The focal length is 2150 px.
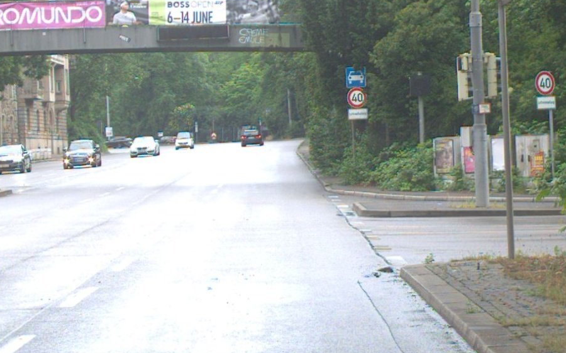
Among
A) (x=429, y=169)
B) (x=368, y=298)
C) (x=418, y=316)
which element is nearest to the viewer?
(x=418, y=316)

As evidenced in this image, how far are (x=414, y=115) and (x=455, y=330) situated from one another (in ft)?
151

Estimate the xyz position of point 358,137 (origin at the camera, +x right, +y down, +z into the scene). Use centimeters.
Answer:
(248, -128, 7040)

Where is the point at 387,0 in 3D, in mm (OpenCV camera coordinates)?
(3013, -5061, 62451)

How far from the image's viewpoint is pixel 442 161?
2260 inches

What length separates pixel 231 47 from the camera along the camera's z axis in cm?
7674

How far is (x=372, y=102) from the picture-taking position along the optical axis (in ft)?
209

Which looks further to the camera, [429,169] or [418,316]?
[429,169]

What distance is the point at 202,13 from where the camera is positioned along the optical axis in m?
74.6

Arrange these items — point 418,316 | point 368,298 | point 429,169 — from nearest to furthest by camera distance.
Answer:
point 418,316 < point 368,298 < point 429,169

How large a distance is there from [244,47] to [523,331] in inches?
2413

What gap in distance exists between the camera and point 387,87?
63.8 meters

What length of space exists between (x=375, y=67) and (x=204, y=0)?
12.5 m

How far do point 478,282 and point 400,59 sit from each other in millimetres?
40772

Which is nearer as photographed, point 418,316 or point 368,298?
point 418,316

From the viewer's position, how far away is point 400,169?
6158 centimetres

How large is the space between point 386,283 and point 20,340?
6703 mm

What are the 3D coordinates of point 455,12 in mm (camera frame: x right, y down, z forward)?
(4889, -4603, 61079)

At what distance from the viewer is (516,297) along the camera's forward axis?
18.7m

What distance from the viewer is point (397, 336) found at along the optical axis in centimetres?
1643

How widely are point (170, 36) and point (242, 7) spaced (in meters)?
2.69

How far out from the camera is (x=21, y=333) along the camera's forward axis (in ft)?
57.0
